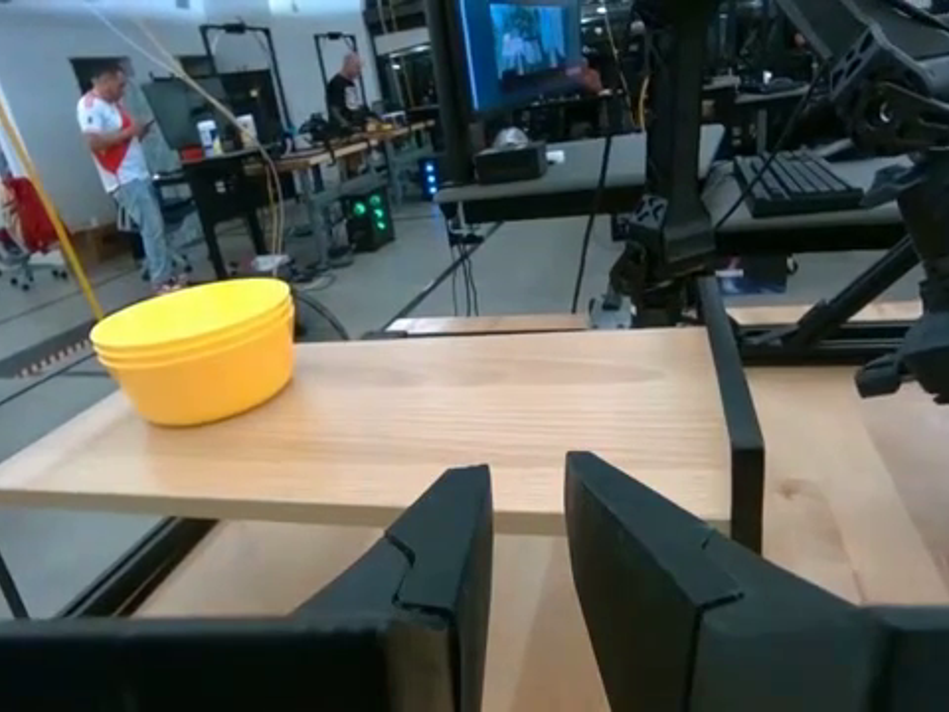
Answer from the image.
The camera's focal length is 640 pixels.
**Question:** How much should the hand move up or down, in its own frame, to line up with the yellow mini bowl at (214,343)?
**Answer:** Down: 5.6 centimeters

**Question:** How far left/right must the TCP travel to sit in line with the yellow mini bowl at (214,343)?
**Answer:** Left: 14.9 centimeters

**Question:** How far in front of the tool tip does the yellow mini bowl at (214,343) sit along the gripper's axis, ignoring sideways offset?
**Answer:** 24.3 centimeters

